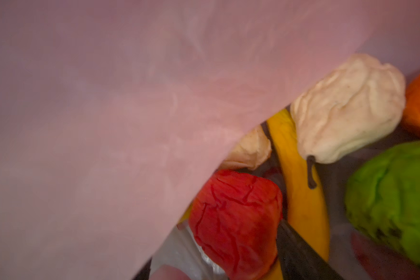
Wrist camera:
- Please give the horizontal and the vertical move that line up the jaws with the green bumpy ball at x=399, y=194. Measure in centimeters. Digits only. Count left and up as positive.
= [-9.1, 3.0]
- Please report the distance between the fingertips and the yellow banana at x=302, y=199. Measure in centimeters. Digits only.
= 7.0
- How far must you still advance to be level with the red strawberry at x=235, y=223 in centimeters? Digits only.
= 1.2
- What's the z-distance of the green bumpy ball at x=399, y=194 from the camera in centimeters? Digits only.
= 7.8
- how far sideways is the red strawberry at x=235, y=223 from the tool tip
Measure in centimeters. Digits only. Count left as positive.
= -1.6
